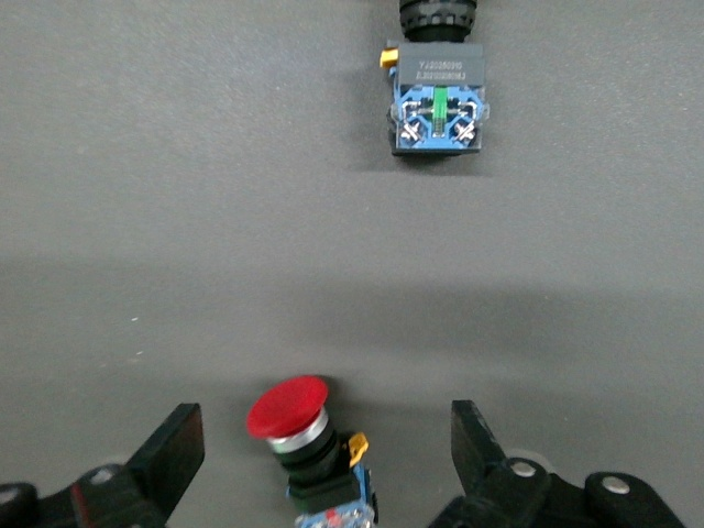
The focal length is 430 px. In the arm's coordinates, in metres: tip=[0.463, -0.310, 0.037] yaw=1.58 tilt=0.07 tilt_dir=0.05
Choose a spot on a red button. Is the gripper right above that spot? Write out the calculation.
Red button: at (288, 410)
Where the gripper would land: (334, 380)
Offset right in the image: about -0.019 m
Offset up in the image: about -0.004 m
Image right, in the arm's axes = (cos(yaw), sin(yaw)) = (cos(1.58), sin(1.58)) = (-0.009, 1.000)
Image up, in the arm's axes = (-sin(yaw), cos(yaw)) = (-1.000, -0.009)
Move = offset right * image right + offset up * image up = -0.019 * (-0.009, 1.000) + (-0.004) * (-1.000, -0.009) = (0.004, -0.019) m
Target = tip + move = (0.463, -0.310) + (0.004, -0.019) = (0.467, -0.329) m
Distance to move = sqrt(0.004^2 + (-0.019)^2) = 0.019 m
Lined up (within 0.02 m)? 0.019 < 0.02, so yes
